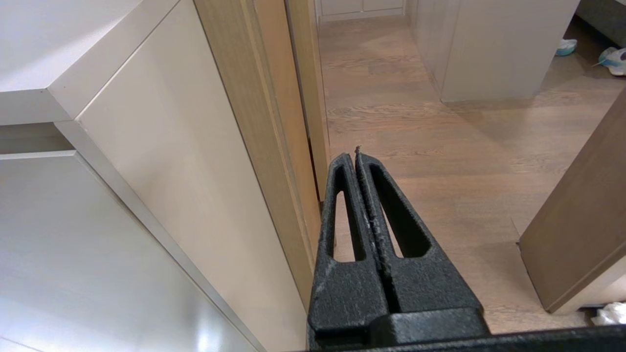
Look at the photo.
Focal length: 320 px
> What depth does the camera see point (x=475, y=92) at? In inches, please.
56.3
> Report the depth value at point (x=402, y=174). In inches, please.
46.3
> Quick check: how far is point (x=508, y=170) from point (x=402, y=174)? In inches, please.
15.4
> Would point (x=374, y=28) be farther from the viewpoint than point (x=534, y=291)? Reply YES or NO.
YES.
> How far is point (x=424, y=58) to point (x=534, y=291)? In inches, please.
49.1
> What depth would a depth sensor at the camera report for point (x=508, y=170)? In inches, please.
45.2
